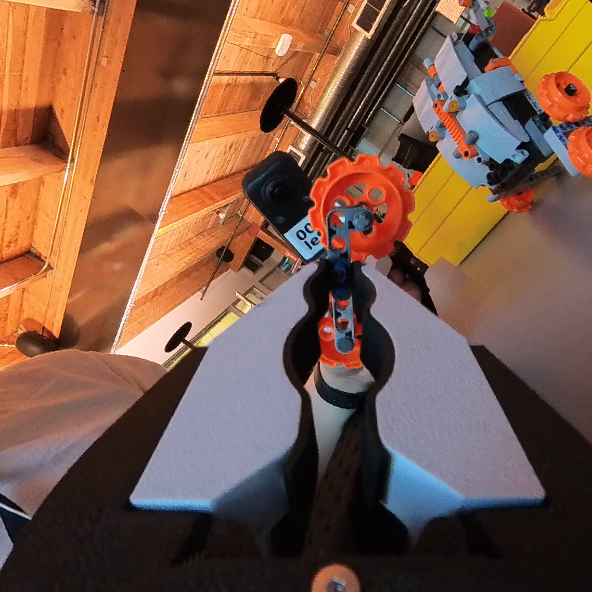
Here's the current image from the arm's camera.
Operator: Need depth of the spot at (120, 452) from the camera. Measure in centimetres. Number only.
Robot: 7.5
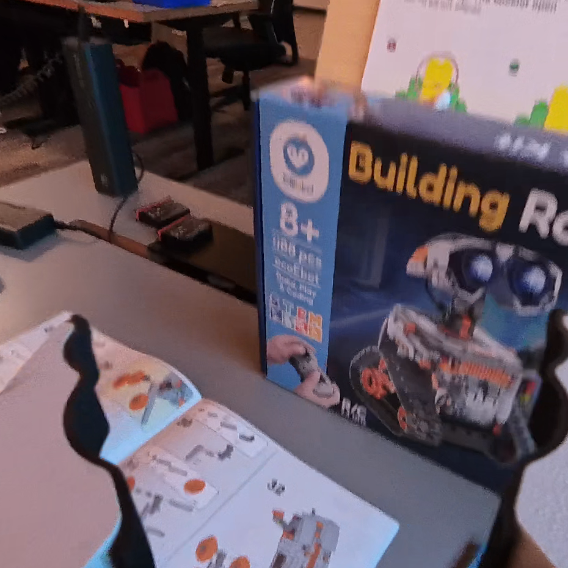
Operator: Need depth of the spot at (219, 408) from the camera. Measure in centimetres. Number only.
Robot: 38.3
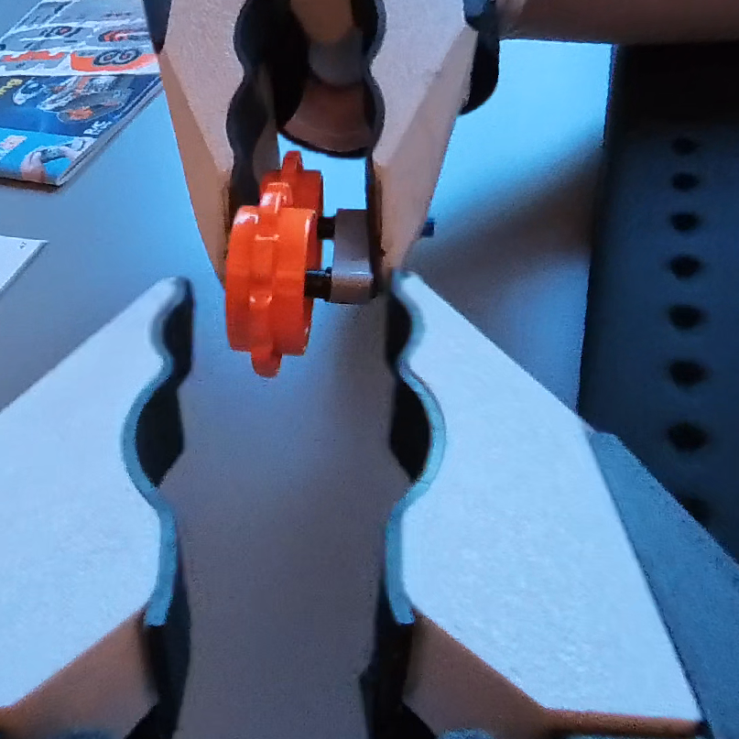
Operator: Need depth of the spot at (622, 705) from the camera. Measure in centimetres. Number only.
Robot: 6.7
